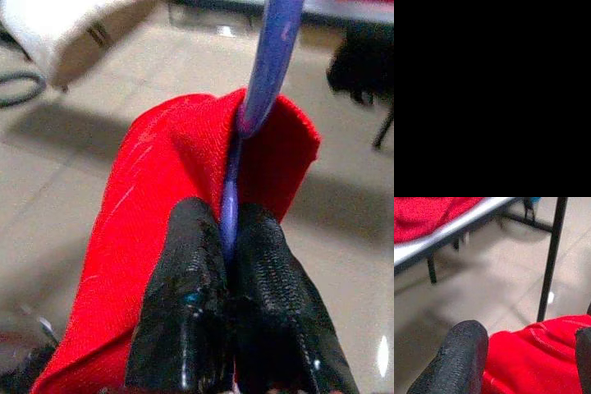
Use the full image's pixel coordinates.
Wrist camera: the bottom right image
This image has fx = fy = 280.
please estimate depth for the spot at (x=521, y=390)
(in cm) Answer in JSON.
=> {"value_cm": 21.1}
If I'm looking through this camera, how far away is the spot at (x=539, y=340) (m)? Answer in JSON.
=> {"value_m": 0.228}
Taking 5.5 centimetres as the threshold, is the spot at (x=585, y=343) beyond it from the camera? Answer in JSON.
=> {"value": true}
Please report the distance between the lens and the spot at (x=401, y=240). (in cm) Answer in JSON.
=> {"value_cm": 30.2}
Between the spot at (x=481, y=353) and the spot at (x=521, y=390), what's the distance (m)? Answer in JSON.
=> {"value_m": 0.144}
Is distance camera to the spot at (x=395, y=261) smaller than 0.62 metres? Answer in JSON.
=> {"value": true}
